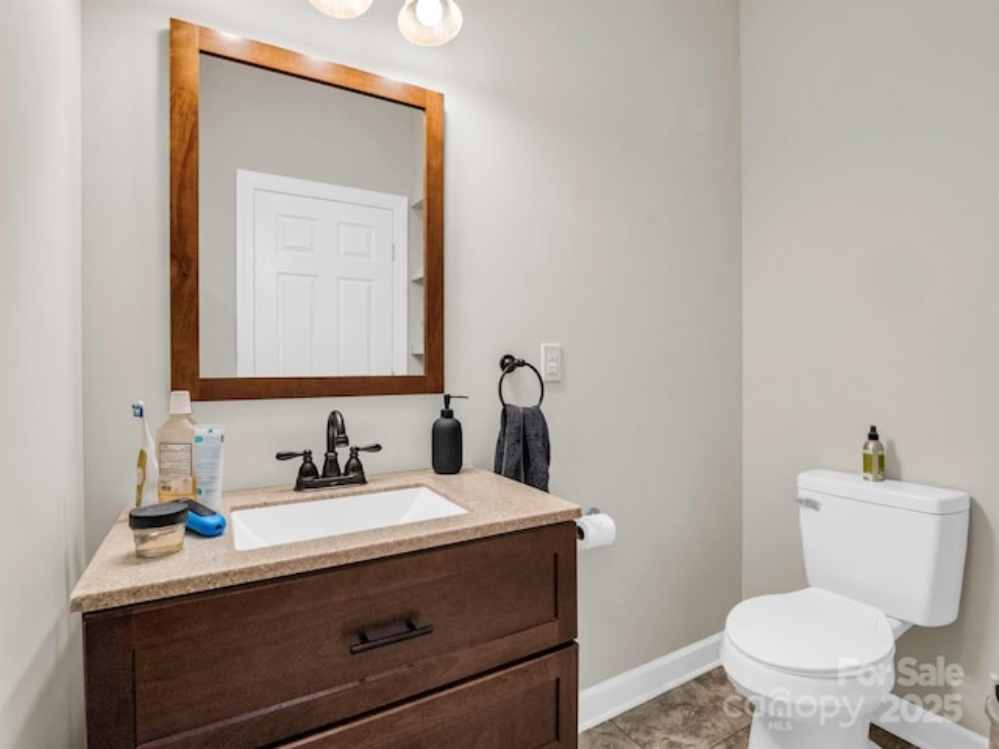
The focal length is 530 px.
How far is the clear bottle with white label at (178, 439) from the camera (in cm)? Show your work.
Endpoints: (173, 390), (176, 500)
True size ~ 21.2 cm
Size in the image = sqrt((176 - 173)**2 + (500 - 390)**2) = 110 px
Distance from the camera = focal length * true size / size in the image = 530 * 21.2 / 110 = 102.1 cm
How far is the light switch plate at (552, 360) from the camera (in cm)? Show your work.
Endpoints: (551, 342), (551, 382)
True size ~ 12.8 cm
Size in the image = 382 - 342 = 40 px
Distance from the camera = focal length * true size / size in the image = 530 * 12.8 / 40 = 169.6 cm
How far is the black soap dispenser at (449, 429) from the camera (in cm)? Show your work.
Endpoints: (450, 393), (445, 474)
True size ~ 21.6 cm
Size in the image = sqrt((450 - 445)**2 + (474 - 393)**2) = 81 px
Distance from the camera = focal length * true size / size in the image = 530 * 21.6 / 81 = 141.3 cm
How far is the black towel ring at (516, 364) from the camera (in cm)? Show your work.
Endpoints: (505, 354), (505, 405)
True size ~ 15.7 cm
Size in the image = 405 - 354 = 51 px
Distance from the camera = focal length * true size / size in the image = 530 * 15.7 / 51 = 163.2 cm
